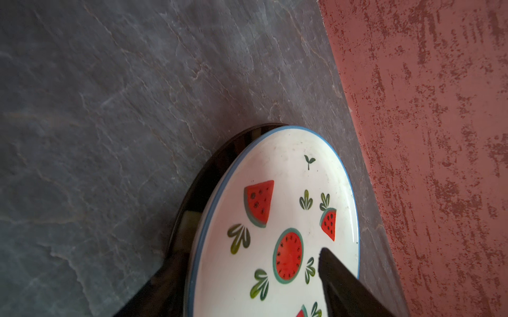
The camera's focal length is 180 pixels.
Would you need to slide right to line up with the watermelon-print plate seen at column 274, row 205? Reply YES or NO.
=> YES
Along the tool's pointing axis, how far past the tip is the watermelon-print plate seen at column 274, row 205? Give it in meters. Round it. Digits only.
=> 0.05
